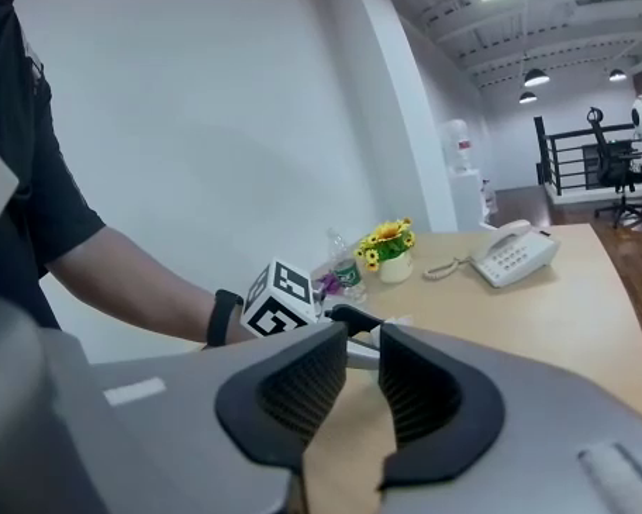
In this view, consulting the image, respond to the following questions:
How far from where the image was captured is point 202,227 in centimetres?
69.1

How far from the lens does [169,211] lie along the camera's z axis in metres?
0.62

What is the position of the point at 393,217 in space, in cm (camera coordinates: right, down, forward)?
(46.2, -25.0, 129.4)

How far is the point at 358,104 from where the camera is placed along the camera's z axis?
108.9 cm

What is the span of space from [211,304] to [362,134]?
122.4 centimetres

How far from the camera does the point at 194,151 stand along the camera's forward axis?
25.32 inches

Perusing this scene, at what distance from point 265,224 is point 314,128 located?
1.728ft

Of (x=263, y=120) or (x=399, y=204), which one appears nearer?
(x=263, y=120)

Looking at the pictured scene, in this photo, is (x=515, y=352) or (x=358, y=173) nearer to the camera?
(x=515, y=352)

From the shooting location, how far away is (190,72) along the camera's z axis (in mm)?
571

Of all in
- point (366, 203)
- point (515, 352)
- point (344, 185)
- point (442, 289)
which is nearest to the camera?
point (515, 352)

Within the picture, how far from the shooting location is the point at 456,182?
4.788 feet

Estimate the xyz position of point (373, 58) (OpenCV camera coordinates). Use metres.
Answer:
(0.254, -1.138, 0.885)

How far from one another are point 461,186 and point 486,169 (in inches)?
127.96

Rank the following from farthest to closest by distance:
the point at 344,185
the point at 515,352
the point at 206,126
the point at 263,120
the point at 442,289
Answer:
the point at 344,185 → the point at 263,120 → the point at 206,126 → the point at 442,289 → the point at 515,352

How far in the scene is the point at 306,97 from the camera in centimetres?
87.5

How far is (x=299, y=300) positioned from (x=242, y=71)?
0.96m

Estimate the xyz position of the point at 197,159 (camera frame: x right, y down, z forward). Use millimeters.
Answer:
(-433, -312, 655)

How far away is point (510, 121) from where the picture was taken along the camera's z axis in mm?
3150

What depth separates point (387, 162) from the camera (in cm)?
115.1

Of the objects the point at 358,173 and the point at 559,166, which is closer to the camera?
the point at 358,173

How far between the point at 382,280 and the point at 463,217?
1.43 m

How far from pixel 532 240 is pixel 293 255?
2.750ft
